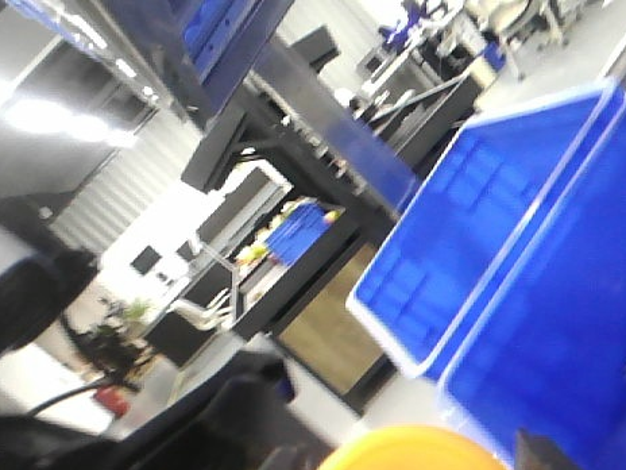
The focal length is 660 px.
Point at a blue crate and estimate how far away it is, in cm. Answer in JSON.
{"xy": [451, 249], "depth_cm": 97.3}
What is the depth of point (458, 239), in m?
0.973
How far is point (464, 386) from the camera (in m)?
0.548
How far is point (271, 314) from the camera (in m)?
2.761
